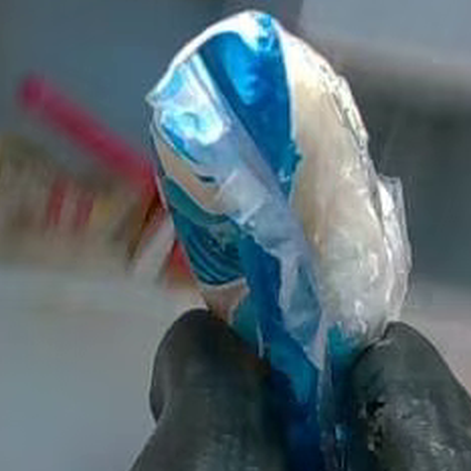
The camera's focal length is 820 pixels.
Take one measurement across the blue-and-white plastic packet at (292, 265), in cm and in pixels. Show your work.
Actual size ≈ 2.2 cm
Edges: (207, 301), (403, 220)
Size in pixels = sqrt((403 - 207)^2 + (301 - 220)^2) = 212 px
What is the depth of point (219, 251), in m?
0.080
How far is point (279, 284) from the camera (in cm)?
7.7
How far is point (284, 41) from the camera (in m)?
0.075
